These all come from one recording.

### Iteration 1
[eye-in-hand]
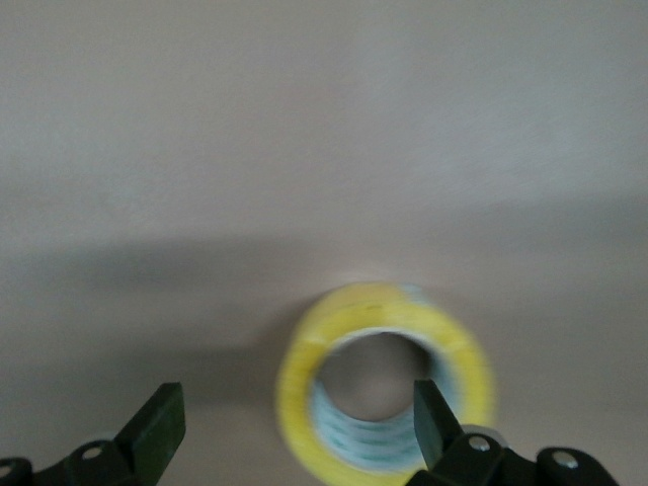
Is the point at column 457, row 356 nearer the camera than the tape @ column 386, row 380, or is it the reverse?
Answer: the point at column 457, row 356

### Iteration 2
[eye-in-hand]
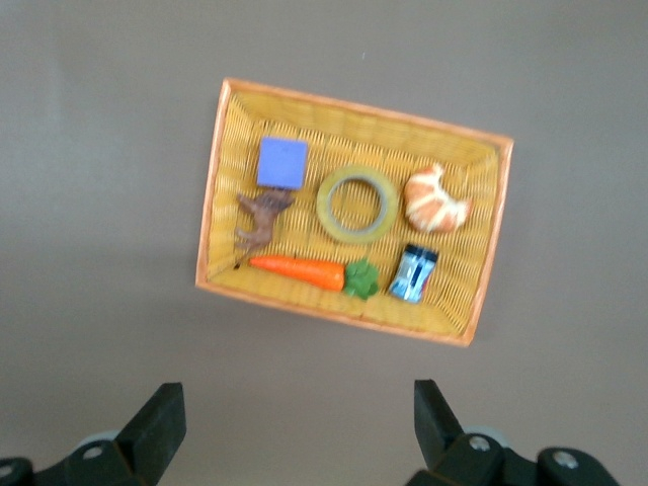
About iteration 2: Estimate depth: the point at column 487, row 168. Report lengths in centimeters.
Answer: 53.8 cm
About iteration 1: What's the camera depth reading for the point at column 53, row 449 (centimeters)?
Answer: 24.4 cm
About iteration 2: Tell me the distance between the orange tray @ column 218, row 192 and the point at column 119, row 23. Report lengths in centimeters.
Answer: 30.2 cm
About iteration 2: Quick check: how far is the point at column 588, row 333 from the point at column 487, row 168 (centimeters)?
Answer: 30.9 cm
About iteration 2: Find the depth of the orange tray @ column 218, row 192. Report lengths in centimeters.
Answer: 53.0 cm
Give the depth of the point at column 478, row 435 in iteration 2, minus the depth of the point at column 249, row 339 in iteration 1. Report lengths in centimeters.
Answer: -13.0 cm
